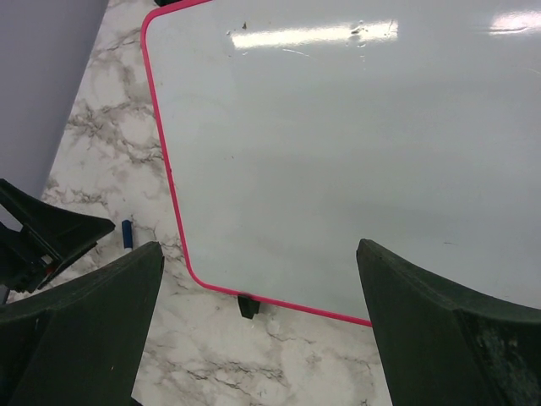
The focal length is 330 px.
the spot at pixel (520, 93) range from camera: 18.7cm
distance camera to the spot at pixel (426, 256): 24.5cm
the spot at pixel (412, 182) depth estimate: 23.2cm
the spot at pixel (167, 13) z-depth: 28.0cm
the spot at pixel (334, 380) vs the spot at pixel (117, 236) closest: The spot at pixel (334, 380)
